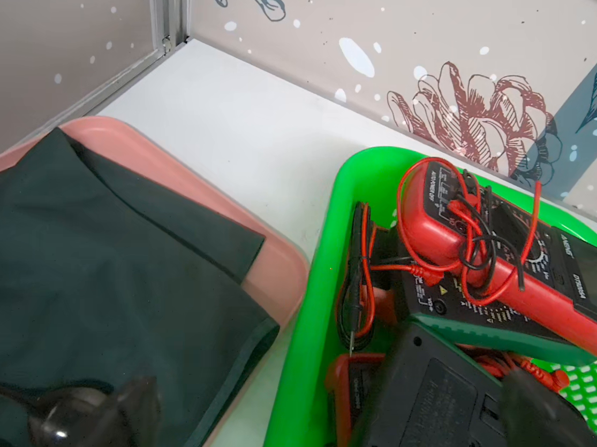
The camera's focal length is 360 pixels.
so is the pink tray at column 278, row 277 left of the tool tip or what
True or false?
True
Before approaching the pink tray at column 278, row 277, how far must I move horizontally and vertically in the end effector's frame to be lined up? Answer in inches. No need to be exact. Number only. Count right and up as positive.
(-2, -5)
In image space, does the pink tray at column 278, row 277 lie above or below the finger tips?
Above
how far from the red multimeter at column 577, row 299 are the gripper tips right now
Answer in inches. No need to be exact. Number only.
9
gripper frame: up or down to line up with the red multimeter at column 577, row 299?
down
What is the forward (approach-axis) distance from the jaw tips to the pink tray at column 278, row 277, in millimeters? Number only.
182
